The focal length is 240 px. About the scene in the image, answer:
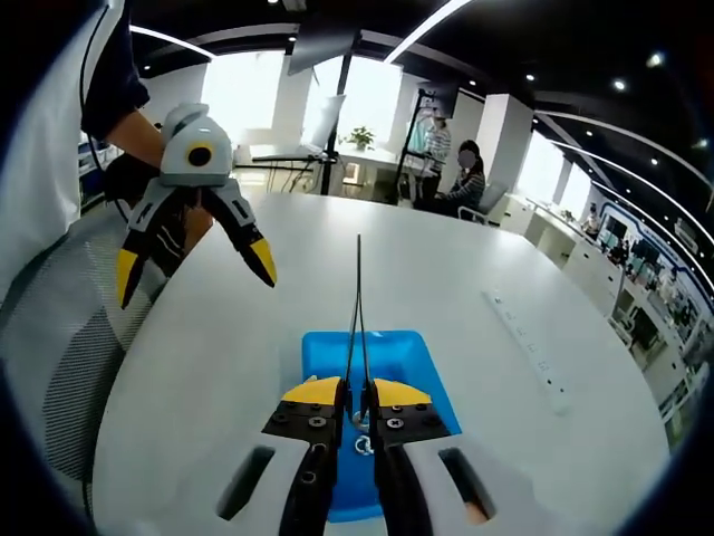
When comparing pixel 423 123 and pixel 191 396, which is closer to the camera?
pixel 191 396

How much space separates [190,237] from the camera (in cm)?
67.5

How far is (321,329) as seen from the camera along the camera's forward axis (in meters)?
0.28

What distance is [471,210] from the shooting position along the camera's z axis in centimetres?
192.1

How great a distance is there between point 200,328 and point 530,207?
330.4 centimetres

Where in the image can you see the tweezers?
[357,306]

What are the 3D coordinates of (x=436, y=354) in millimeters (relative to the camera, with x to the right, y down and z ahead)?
(101, 105, 282)

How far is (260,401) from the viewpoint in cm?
18.8

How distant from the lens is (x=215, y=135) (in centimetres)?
15.5

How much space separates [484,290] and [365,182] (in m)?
3.02

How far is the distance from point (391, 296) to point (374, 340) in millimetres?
145

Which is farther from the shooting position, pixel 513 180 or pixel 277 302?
pixel 513 180

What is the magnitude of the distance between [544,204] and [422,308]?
5.33 m

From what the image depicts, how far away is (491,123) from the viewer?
9.690 ft

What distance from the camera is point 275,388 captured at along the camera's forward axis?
0.20 meters

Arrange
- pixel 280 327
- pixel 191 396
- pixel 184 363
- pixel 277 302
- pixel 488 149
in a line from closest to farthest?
pixel 191 396, pixel 184 363, pixel 280 327, pixel 277 302, pixel 488 149

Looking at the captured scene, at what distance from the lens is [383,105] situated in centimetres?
318.4

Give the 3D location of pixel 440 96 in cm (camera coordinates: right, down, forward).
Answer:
(61.4, -133.9, 133.9)

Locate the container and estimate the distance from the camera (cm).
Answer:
(396, 354), 24.4 cm
